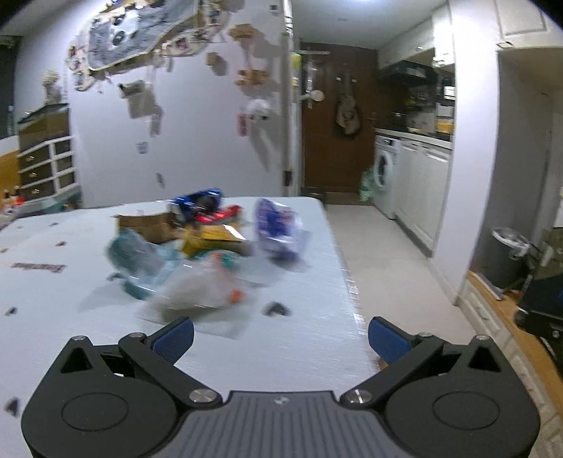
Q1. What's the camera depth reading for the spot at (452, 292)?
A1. 1.37 metres, roughly.

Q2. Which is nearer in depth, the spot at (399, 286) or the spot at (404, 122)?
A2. The spot at (399, 286) is in front.

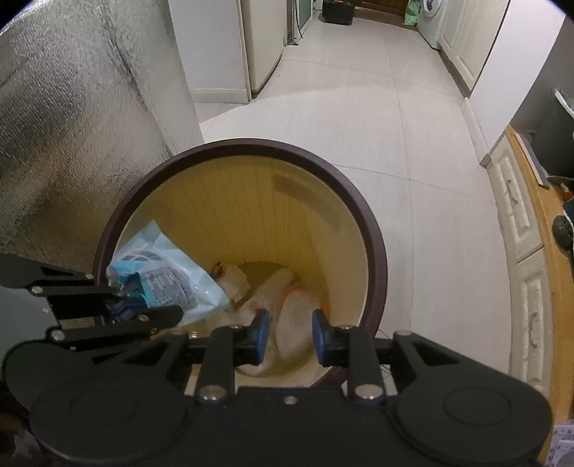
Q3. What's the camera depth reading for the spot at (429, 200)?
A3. 0.84 metres, roughly.

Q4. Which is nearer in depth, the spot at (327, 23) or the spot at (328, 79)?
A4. The spot at (328, 79) is in front.

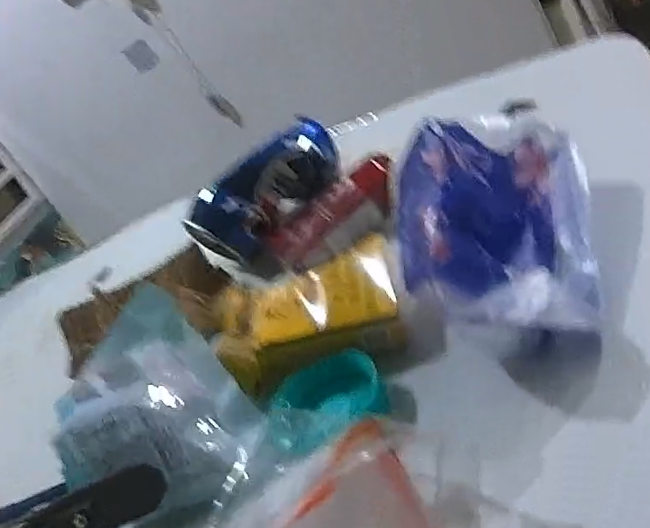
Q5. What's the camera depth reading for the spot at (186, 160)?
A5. 1.27 metres, roughly.

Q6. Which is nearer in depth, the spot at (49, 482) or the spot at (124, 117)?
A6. The spot at (49, 482) is in front.

